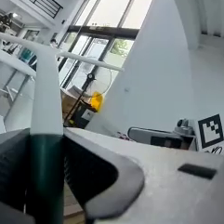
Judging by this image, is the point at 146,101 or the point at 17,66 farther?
the point at 146,101

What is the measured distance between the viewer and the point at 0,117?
0.596m

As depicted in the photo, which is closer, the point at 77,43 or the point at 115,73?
the point at 115,73

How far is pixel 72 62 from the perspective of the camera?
442.3cm

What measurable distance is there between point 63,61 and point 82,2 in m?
2.861

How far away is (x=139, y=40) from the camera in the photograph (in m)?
3.080

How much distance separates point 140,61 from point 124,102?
901mm

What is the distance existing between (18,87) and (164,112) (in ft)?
9.330

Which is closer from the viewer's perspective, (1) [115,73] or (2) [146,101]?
(2) [146,101]

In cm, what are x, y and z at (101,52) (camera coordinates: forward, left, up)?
(398.4, 21.1, 169.8)

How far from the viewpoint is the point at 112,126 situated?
9.763ft

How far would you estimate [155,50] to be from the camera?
2.884m

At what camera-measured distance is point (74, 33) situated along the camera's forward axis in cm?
474.5

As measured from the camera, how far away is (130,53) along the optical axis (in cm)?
313.3

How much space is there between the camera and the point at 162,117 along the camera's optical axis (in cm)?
264.9

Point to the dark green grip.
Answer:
(46,199)

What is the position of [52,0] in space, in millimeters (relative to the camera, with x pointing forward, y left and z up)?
(4587, 2240, 4942)

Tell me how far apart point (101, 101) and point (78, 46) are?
2520mm
